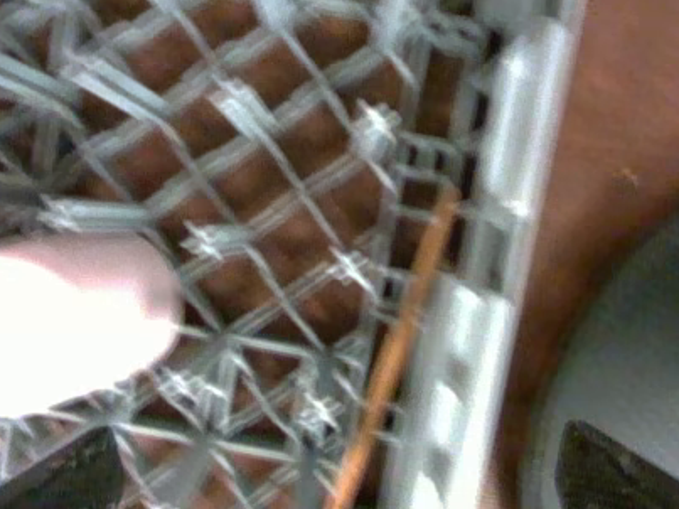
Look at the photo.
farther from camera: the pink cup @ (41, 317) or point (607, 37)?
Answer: point (607, 37)
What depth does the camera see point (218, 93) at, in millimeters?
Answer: 276
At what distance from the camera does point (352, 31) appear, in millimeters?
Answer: 276
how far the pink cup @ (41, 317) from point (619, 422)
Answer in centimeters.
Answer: 28.0
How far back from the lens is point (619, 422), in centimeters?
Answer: 28.8
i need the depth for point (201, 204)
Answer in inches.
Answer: 11.0
